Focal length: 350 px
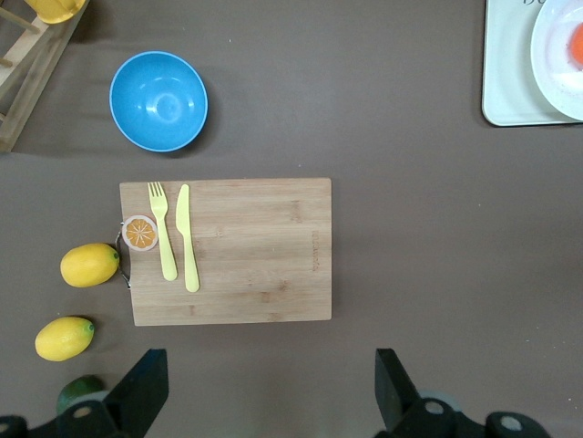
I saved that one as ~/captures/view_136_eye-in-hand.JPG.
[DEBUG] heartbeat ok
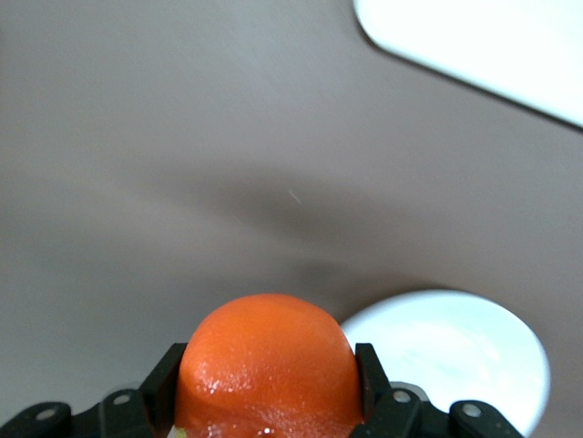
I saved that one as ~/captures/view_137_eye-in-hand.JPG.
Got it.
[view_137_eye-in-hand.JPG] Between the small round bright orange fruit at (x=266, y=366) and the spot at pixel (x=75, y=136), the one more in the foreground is the small round bright orange fruit at (x=266, y=366).
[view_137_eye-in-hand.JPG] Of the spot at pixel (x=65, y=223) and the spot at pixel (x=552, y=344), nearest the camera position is the spot at pixel (x=65, y=223).
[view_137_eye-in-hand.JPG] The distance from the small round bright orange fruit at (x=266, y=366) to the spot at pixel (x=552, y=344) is 36.3 centimetres.
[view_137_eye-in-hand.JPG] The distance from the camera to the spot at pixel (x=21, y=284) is 30.7 centimetres.
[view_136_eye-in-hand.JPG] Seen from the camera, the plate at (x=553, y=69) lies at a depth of 55.4 centimetres.
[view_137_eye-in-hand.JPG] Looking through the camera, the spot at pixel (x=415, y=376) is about 35.0 centimetres away.
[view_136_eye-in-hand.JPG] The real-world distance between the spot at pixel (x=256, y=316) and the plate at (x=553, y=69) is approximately 61.8 centimetres.
